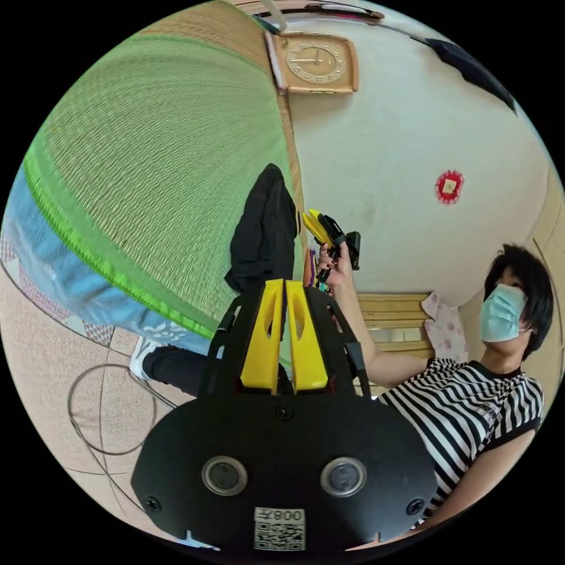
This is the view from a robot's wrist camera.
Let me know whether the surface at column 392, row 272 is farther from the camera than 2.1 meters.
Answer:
No.
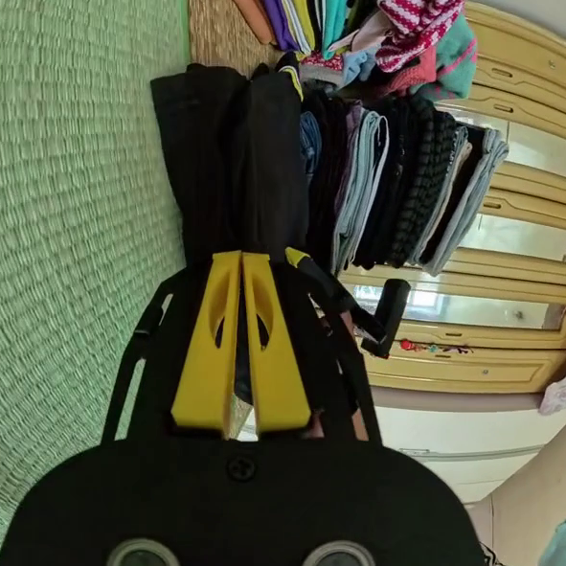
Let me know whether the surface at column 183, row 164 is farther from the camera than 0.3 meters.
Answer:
No.
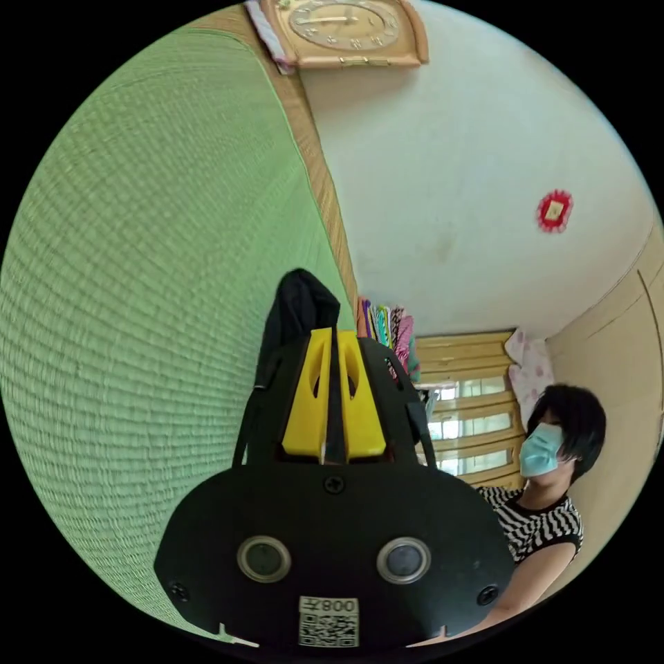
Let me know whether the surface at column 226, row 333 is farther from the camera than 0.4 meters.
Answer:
No.
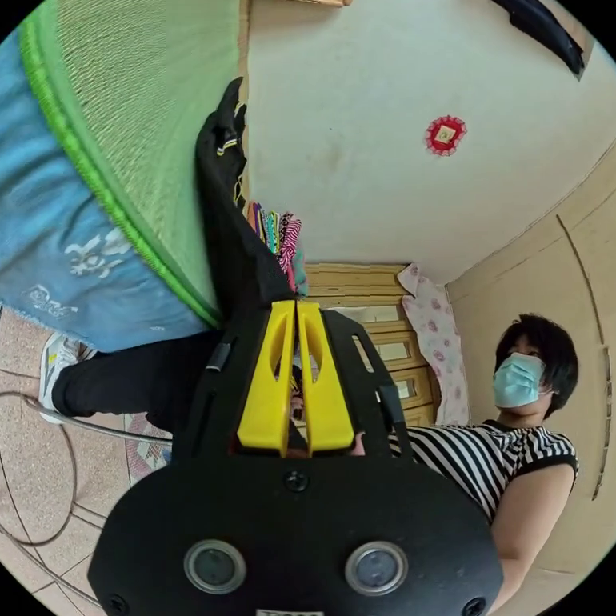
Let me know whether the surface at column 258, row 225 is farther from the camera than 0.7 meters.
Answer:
Yes.
